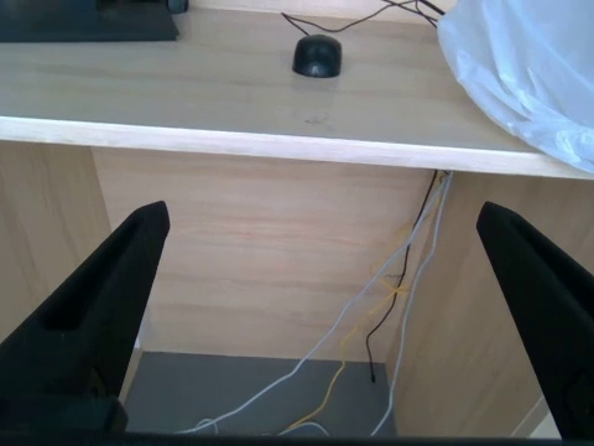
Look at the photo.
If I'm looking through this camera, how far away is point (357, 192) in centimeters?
82.2
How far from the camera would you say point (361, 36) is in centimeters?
53.5
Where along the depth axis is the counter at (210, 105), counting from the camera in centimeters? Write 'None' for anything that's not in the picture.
33.1
